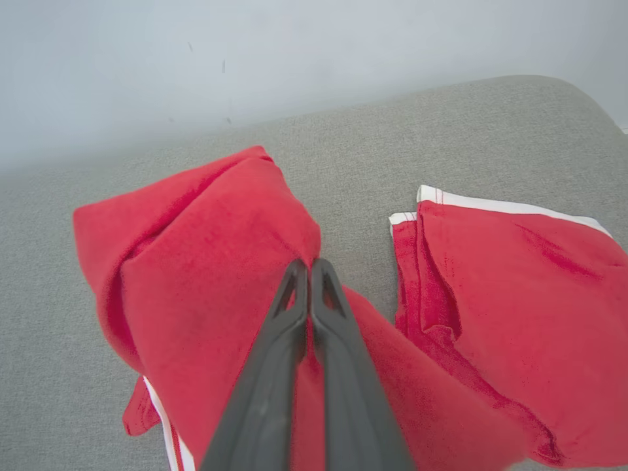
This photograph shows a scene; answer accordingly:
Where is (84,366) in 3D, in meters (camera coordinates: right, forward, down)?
(-0.181, 0.252, 0.103)

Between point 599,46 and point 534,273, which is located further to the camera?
point 599,46

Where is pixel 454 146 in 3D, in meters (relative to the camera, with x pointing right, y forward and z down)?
(0.139, 0.313, -0.088)

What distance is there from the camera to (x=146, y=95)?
0.48 metres

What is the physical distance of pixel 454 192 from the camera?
11.07 inches

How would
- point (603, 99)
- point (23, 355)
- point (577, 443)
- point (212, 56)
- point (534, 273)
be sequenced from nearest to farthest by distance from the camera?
1. point (577, 443)
2. point (534, 273)
3. point (23, 355)
4. point (212, 56)
5. point (603, 99)

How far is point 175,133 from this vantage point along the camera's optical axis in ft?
1.78

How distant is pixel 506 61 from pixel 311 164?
0.38 metres

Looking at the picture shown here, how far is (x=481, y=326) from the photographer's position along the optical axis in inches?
6.78

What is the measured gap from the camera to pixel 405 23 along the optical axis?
415 millimetres

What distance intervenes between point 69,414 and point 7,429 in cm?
5.7

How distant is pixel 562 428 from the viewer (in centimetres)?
16.7

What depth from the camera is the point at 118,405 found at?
0.23 metres

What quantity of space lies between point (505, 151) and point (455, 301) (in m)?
0.20

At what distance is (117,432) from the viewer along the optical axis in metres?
0.23

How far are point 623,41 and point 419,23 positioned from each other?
32.0 cm

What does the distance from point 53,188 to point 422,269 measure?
1.385 ft

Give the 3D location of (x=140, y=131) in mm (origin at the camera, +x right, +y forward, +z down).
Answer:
(-288, 533, -173)

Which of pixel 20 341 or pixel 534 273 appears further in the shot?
pixel 20 341

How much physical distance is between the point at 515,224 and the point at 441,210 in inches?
2.13

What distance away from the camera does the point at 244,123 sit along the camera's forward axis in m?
0.54

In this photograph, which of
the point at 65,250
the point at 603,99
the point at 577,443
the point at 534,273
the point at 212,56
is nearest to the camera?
the point at 577,443
